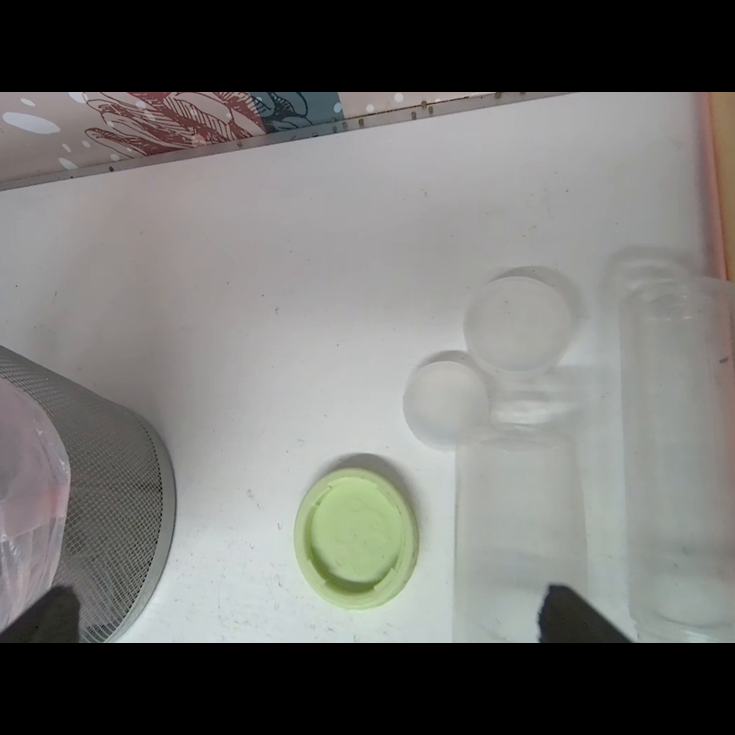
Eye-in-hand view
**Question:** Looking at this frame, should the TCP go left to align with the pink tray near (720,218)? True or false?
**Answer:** False

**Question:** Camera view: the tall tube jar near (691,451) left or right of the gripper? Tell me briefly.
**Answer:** Going by the photo, right.

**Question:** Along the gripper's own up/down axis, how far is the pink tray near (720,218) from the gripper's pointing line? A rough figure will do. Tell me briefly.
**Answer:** I'd say 2cm up.

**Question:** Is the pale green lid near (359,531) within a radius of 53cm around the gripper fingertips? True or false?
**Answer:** True

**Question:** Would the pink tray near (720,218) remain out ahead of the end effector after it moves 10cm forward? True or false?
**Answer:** True

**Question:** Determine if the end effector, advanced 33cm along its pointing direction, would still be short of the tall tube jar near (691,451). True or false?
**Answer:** False

